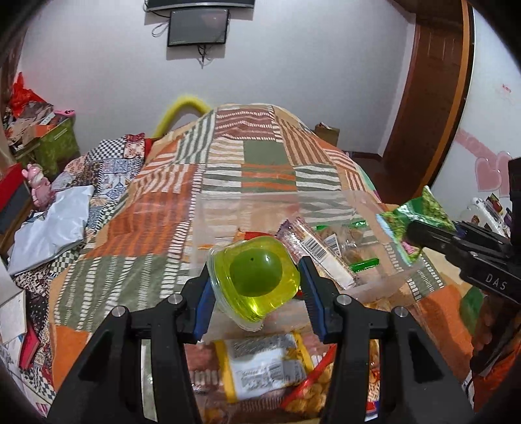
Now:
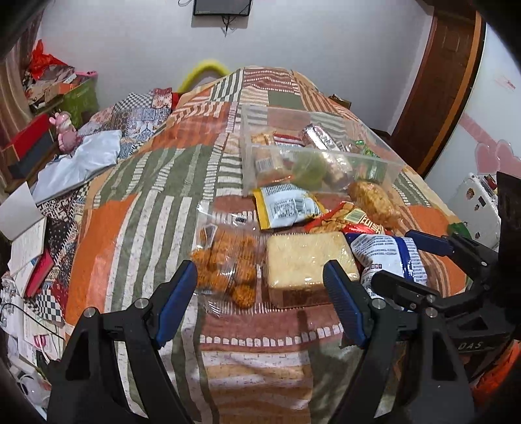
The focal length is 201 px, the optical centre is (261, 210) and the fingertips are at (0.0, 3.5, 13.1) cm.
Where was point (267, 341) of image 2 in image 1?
out of view
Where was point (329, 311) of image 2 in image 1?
out of view
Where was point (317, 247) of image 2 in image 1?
out of view
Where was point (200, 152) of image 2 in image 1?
[151, 267]
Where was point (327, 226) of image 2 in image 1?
[309, 401]
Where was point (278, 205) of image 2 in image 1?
[247, 377]
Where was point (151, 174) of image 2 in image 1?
[101, 296]
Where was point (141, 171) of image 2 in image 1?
[91, 288]
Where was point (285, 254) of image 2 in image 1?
out of view
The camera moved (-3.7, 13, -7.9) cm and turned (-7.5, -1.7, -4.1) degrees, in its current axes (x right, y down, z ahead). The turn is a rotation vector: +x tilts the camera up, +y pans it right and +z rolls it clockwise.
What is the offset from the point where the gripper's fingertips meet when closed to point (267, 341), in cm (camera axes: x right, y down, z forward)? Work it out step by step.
In image 1: out of view, so can't triangulate
Depth by eye ≈ 13.7 cm
Right of the camera ≈ 0.5 cm
Down from the camera ≈ 10.6 cm
Offset = (right, down, depth) − fingertips = (0.5, 10.6, 13.7) − (0.0, 3.5, 13.1) = (0.5, 7.1, 0.6) cm
Between the fingers? no
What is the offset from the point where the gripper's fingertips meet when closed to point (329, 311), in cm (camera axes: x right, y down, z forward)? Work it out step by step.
In image 1: out of view, so can't triangulate
Depth by eye ≈ 15.3 cm
Right of the camera ≈ 5.9 cm
Down from the camera ≈ 8.8 cm
Offset = (right, down, depth) − fingertips = (5.9, 8.8, 15.3) − (0.0, 3.5, 13.1) = (5.9, 5.3, 2.2) cm
Between the fingers? no
